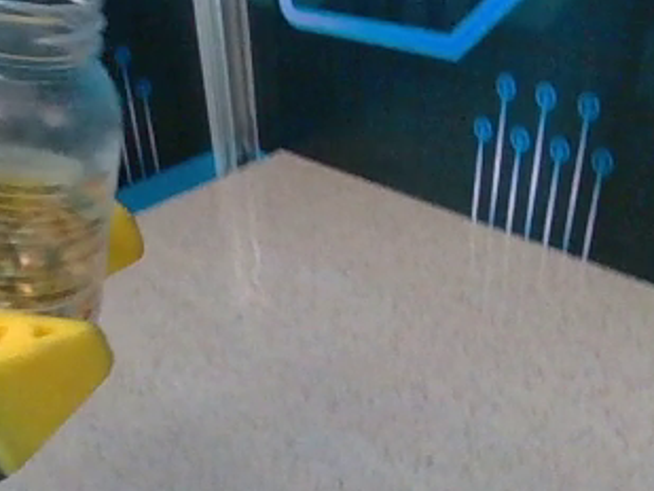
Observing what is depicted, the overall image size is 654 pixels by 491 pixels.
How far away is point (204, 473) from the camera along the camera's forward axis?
0.507 m

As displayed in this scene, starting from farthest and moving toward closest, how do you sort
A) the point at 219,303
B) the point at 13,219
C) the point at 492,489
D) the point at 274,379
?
1. the point at 219,303
2. the point at 274,379
3. the point at 492,489
4. the point at 13,219

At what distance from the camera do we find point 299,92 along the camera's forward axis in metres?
0.897

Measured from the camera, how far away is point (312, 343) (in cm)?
62.3

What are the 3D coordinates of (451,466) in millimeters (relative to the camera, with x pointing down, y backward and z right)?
(136, -506, 76)

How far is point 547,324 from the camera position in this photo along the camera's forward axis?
2.080 feet

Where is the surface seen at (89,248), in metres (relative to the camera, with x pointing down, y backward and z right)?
(0.001, -0.202, -0.059)

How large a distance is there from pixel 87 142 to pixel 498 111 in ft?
1.898

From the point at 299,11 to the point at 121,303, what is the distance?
14.04 inches

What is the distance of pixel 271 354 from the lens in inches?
24.18

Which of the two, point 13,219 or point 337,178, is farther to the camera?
point 337,178

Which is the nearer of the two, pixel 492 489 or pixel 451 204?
pixel 492 489

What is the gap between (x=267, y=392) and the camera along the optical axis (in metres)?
0.574

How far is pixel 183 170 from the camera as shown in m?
0.952

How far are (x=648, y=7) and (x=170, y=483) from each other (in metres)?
0.453

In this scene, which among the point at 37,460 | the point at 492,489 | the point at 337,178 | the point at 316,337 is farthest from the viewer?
the point at 337,178

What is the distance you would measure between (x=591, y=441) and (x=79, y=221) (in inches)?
16.37

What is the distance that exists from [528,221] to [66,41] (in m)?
0.603

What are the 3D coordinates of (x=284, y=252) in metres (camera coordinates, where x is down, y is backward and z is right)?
(0.008, -0.746, -0.039)

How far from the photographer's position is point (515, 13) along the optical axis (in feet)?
2.257

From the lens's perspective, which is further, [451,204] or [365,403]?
[451,204]

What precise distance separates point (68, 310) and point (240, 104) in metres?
0.764

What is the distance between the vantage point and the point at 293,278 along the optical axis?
0.708 metres
